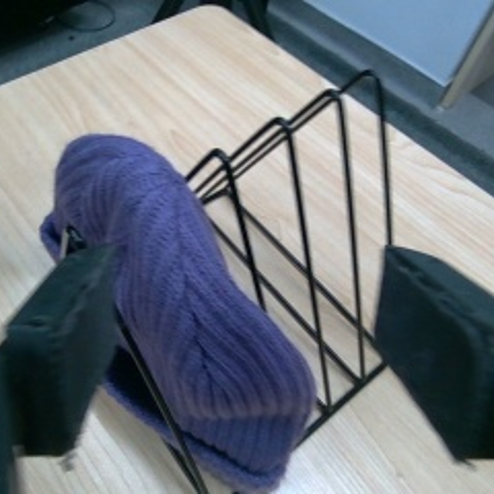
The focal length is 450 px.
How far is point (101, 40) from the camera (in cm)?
149.8
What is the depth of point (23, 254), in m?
0.35
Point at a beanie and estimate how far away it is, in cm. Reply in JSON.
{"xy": [184, 299], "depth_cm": 15.1}
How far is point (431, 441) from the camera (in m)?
0.28
